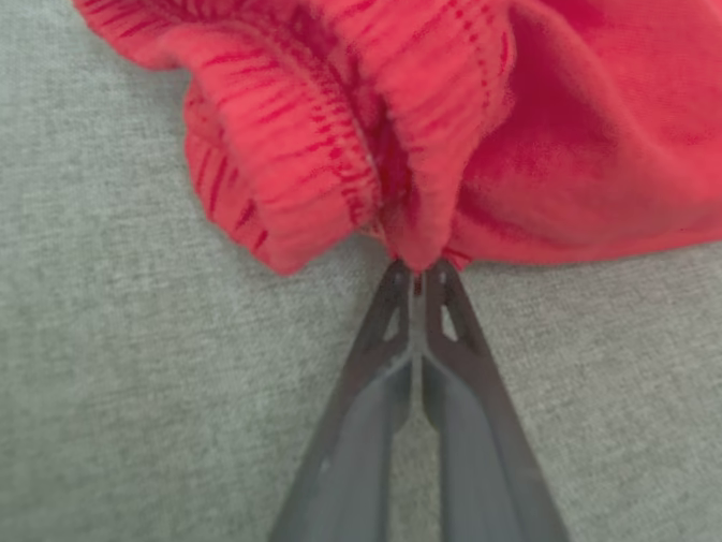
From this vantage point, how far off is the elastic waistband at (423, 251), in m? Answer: approx. 0.085 m
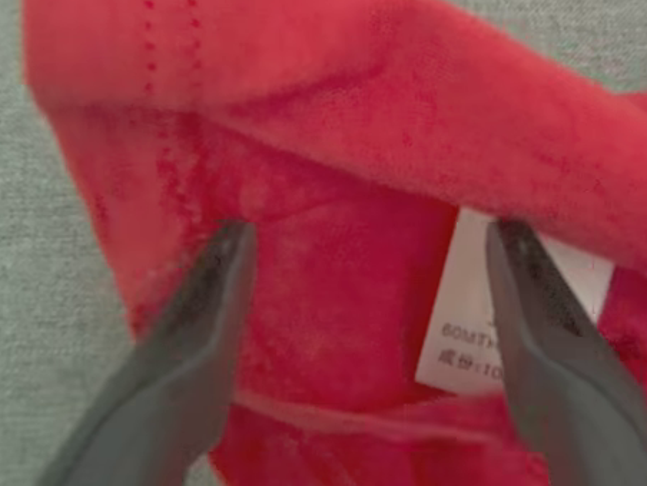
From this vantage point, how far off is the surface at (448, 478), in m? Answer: approx. 0.111 m
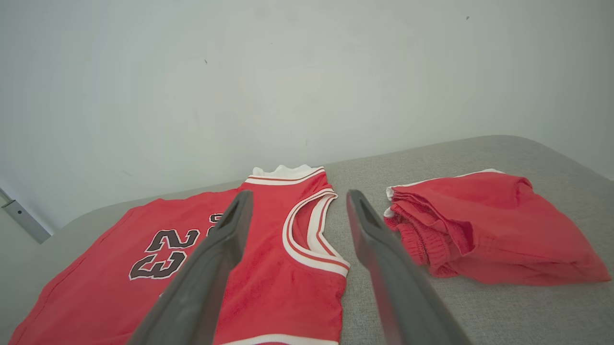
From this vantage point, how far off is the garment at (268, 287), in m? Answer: approx. 0.233 m
